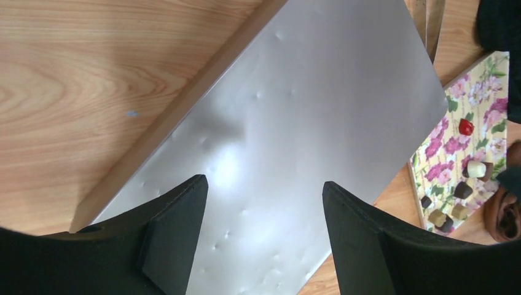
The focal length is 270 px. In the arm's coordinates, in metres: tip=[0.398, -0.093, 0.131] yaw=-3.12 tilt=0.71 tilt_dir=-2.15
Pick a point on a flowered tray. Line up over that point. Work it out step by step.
Flowered tray: at (476, 92)
Where the gripper would land: (234, 156)
Error right in the image: about 0.411 m
Error up in the image: about 0.032 m
Image right, in the arm's axes = (cos(yaw), sin(yaw)) = (cos(-3.12), sin(-3.12)) = (-1.000, -0.022)
Image up, in the arm's axes = (-sin(yaw), cos(yaw)) = (0.022, -1.000)
Move = error right * image right + error up * image up = 0.411 * (-1.000, -0.022) + 0.032 * (0.022, -1.000) = (-0.410, -0.041) m
New position = tip + move = (0.398, -0.093) + (-0.410, -0.041) = (-0.012, -0.134) m
Length of the move = sqrt((-0.410)^2 + (-0.041)^2) = 0.412 m
Lined up before the move (within 0.02 m)? 0.412 >= 0.02, so no
